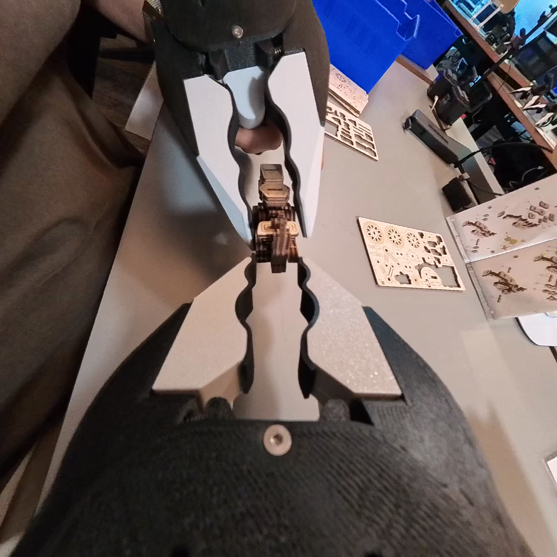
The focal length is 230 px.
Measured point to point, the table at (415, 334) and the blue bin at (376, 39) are 47 cm apart.
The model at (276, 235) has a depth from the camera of 13 cm.
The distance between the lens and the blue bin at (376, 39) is 39 cm.
